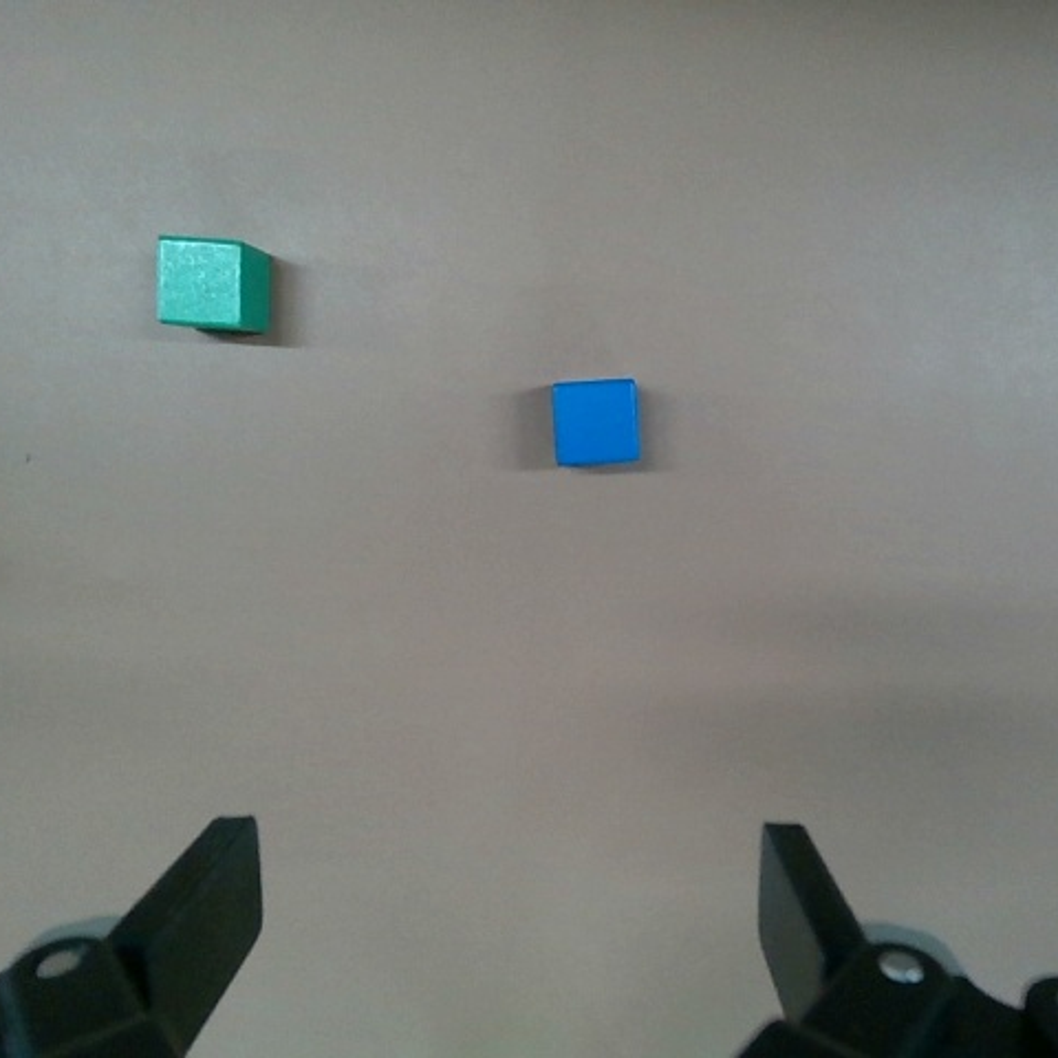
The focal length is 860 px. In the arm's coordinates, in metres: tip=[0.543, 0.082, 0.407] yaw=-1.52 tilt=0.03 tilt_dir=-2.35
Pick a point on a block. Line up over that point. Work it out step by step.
Block: at (214, 281)
Going straight down, the gripper lands at: (543, 539)
Offset right in the image ≈ -0.185 m
Offset up in the image ≈ 0.162 m
Image right, in the arm's axes = (cos(yaw), sin(yaw)) = (cos(-1.52), sin(-1.52)) = (0.051, -0.999)
Image up, in the arm's axes = (-sin(yaw), cos(yaw)) = (0.999, 0.051)
Move = offset right * image right + offset up * image up = -0.185 * (0.051, -0.999) + 0.162 * (0.999, 0.051) = (0.152, 0.193) m
New position = tip + move = (0.543, 0.082) + (0.152, 0.193) = (0.695, 0.275) m
Distance to move = sqrt(0.152^2 + 0.193^2) = 0.246 m
Lined up already (within 0.02 m)? 0.246 >= 0.02, so no
